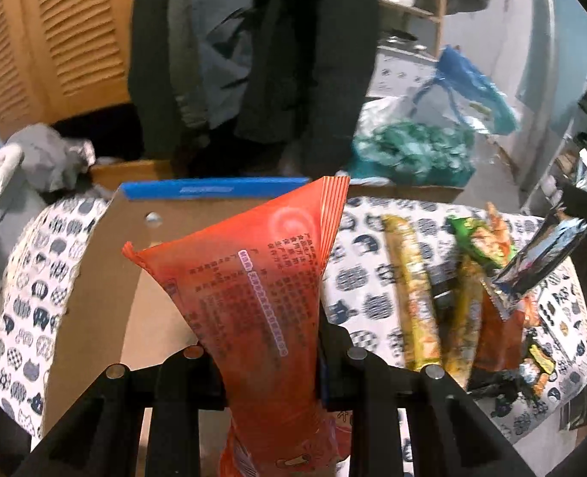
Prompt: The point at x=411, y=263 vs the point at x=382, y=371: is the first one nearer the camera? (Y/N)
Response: N

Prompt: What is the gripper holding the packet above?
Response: An open cardboard box

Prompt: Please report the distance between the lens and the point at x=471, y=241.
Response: 12.1 inches

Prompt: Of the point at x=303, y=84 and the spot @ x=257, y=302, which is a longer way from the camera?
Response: the point at x=303, y=84

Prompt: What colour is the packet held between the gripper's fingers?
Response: The packet is orange-red.

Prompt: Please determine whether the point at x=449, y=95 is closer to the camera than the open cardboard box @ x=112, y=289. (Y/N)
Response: N

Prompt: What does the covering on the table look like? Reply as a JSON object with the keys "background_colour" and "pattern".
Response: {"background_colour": "white", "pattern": "dark floral print"}

